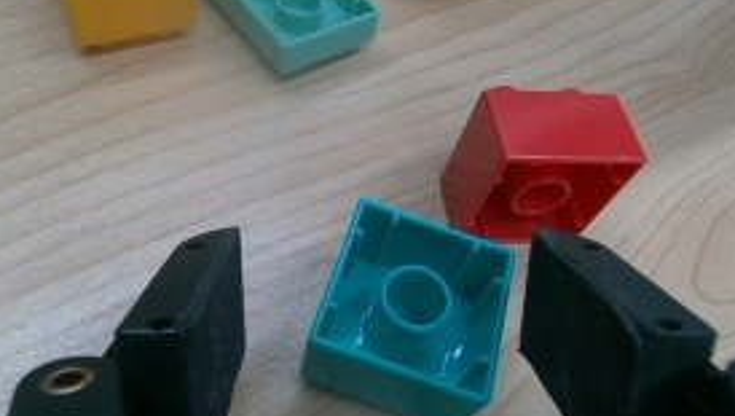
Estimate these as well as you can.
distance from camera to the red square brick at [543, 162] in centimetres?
12 centimetres
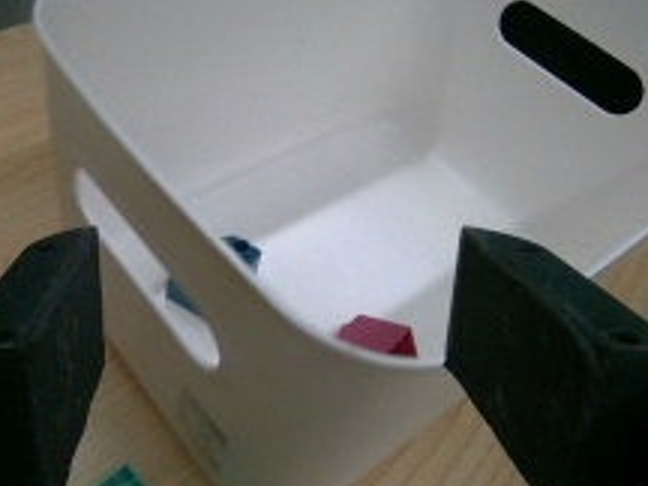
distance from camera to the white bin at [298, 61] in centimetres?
34 centimetres
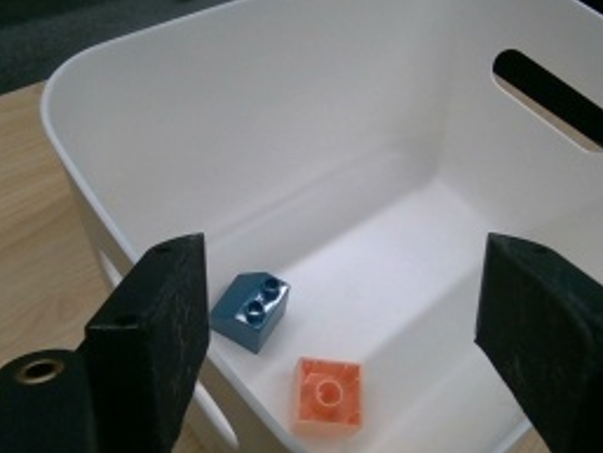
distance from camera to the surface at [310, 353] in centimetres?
28 centimetres
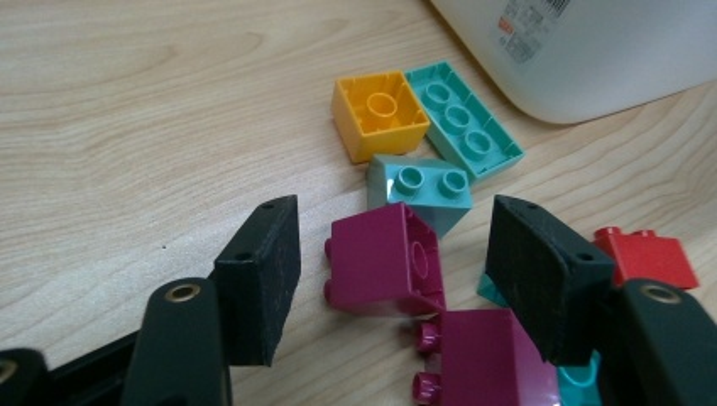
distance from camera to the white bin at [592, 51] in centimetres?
15 centimetres
